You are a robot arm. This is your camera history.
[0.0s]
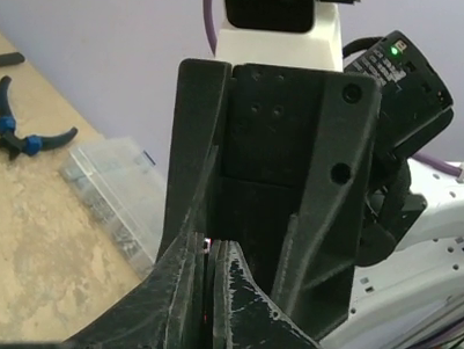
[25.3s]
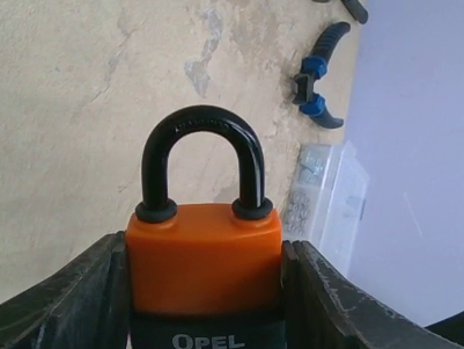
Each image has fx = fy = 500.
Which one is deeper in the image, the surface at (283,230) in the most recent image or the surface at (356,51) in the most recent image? the surface at (356,51) in the most recent image
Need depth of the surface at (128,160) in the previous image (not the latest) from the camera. around 67.1 cm
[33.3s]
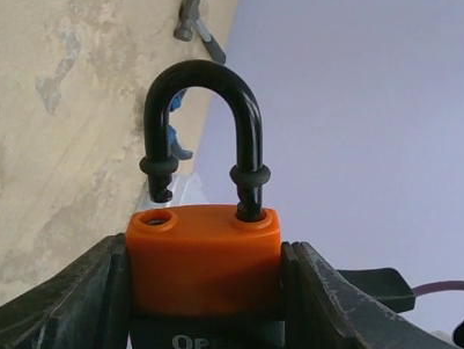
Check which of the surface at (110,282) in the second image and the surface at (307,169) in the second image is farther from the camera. the surface at (307,169) in the second image
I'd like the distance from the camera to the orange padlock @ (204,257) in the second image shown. around 12.8 cm
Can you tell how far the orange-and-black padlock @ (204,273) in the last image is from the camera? around 13.1 cm
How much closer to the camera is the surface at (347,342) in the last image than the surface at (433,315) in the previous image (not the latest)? 53.8 cm
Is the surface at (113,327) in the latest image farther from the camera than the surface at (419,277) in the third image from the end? no
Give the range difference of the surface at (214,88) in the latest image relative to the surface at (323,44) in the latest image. around -58.5 cm
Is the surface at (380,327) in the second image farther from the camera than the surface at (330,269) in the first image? no
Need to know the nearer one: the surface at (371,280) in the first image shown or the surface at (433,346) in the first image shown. the surface at (371,280) in the first image shown
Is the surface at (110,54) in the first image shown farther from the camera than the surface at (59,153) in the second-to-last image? yes
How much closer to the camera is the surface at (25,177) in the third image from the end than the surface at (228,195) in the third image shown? 13.4 cm
